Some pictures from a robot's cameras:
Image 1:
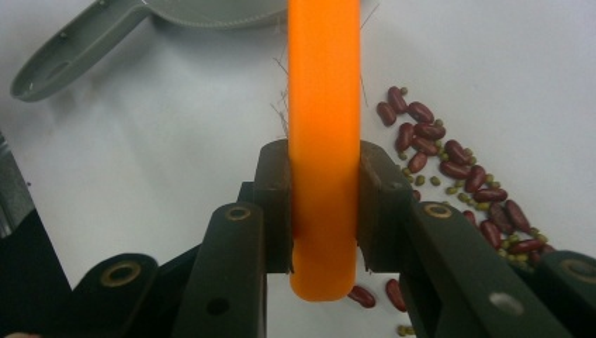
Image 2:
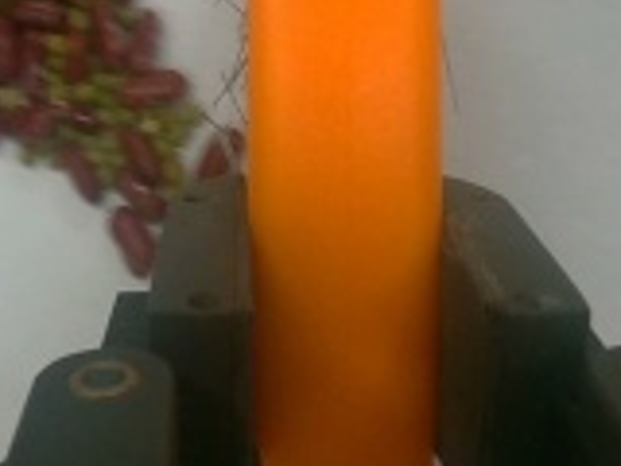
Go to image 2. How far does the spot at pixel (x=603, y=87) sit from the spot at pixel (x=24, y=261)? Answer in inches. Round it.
5
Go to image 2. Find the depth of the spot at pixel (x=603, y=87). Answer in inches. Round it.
7
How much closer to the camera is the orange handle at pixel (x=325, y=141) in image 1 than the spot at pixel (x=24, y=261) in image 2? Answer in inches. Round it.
4
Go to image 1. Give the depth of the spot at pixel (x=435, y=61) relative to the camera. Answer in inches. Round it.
7
